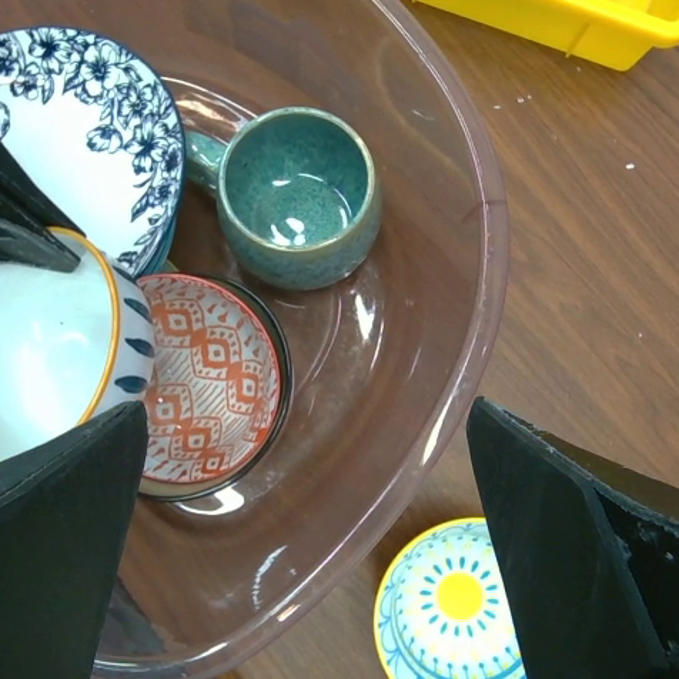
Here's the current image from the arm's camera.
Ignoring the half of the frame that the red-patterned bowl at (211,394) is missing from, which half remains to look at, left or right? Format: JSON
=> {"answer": "left"}
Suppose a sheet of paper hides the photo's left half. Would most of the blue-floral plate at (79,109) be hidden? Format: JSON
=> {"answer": "yes"}
